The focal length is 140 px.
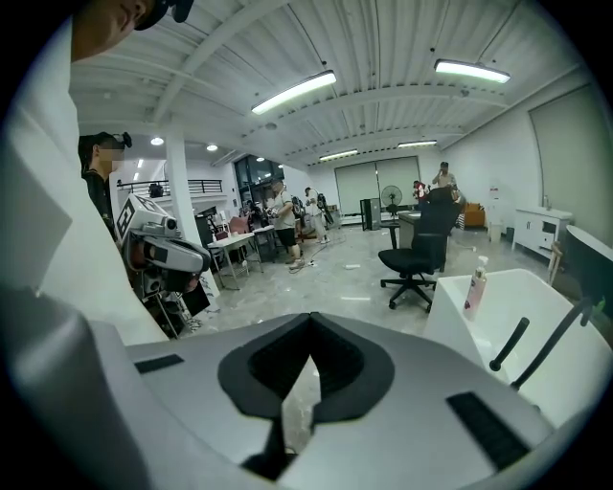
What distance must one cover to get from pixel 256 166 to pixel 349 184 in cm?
526.3

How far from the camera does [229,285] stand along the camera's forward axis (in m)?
2.367

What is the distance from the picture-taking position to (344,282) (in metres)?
1.916

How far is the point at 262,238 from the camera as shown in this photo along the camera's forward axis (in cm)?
348.7

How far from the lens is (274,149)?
3648mm

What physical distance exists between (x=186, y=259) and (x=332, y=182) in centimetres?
644.0

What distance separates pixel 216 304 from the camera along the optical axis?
1.624 metres

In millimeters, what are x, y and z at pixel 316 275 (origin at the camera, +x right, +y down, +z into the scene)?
(121, 482, 2283)

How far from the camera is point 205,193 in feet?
22.922

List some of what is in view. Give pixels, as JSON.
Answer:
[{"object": "bottle", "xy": [474, 284]}]

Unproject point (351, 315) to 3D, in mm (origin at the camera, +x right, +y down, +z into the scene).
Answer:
(414, 693, 1318)

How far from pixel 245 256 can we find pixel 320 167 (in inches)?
195.36

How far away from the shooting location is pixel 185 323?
1.235m

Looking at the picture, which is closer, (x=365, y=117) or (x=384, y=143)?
(x=365, y=117)

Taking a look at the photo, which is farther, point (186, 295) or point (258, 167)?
point (258, 167)

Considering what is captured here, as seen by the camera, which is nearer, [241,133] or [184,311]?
[184,311]

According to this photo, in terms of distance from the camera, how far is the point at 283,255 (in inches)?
140.86

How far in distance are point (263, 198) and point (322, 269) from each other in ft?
21.988
